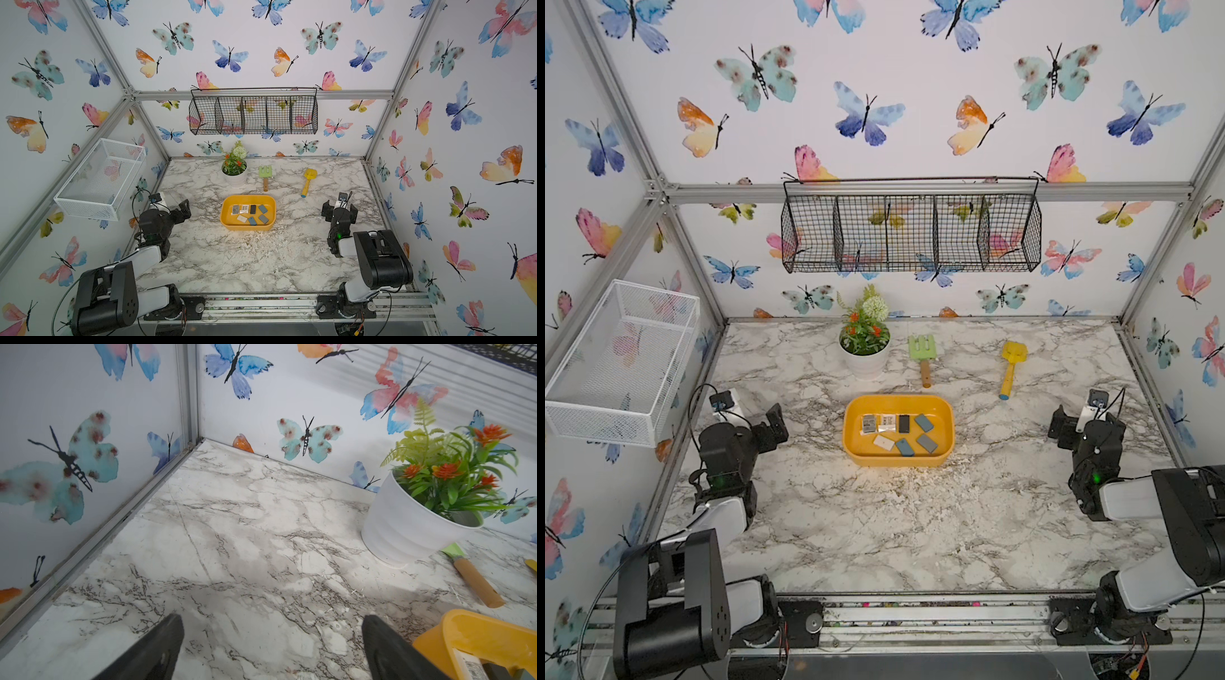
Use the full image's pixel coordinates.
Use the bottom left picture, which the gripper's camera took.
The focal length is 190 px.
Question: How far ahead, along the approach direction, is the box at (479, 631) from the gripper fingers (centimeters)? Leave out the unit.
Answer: 7.7

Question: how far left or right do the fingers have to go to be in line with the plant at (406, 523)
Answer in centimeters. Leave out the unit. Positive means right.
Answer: +18.6

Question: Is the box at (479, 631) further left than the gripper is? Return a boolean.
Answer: False

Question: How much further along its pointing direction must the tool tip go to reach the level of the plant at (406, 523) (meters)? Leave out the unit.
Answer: 0.164

